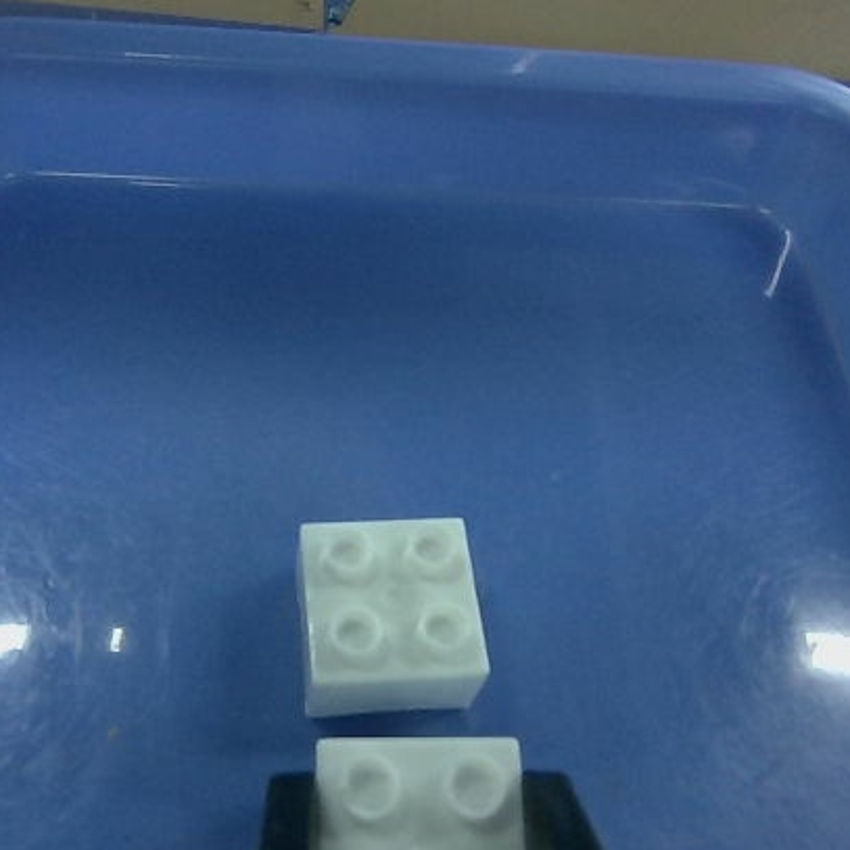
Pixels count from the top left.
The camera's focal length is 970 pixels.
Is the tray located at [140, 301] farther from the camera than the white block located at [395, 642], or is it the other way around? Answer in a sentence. The tray, it's more distant.
